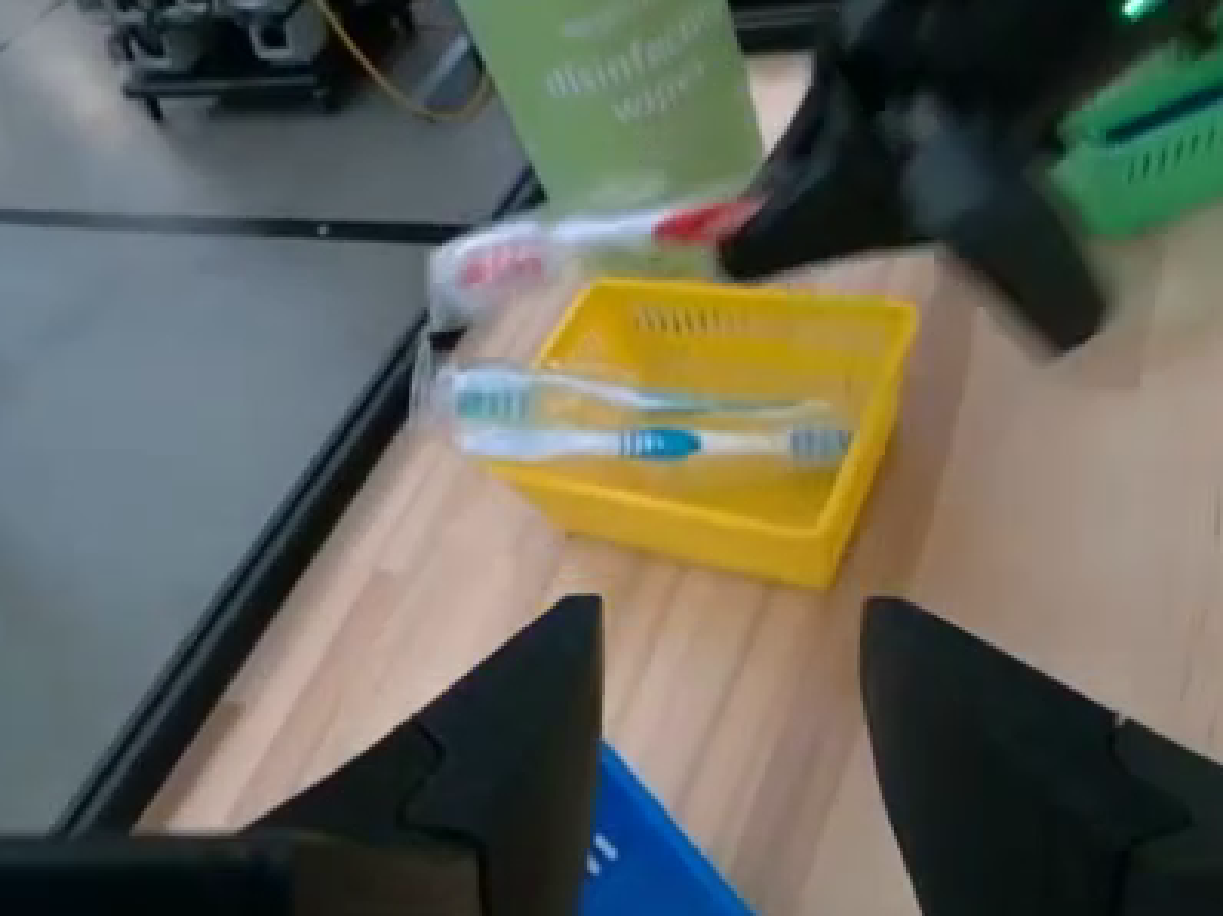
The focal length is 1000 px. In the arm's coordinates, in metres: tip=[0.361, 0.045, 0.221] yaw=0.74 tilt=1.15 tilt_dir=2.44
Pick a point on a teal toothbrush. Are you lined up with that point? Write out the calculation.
Teal toothbrush: pixel (646, 438)
Spot straight below the gripper: below the image
Error right in the image: about -0.060 m
Error up in the image: about 0.227 m
Image right, in the arm's axes = (cos(yaw), sin(yaw)) = (cos(0.74), sin(0.74)) = (0.738, 0.674)
Image up, in the arm's axes = (-sin(yaw), cos(yaw)) = (-0.674, 0.738)
Move = error right * image right + error up * image up = -0.060 * (0.738, 0.674) + 0.227 * (-0.674, 0.738) = (-0.197, 0.127) m
New position = tip + move = (0.361, 0.045) + (-0.197, 0.127) = (0.164, 0.172) m
Distance to move = sqrt((-0.197)^2 + 0.127^2) = 0.234 m
Lined up (within 0.02 m)? 0.234 >= 0.02, so no
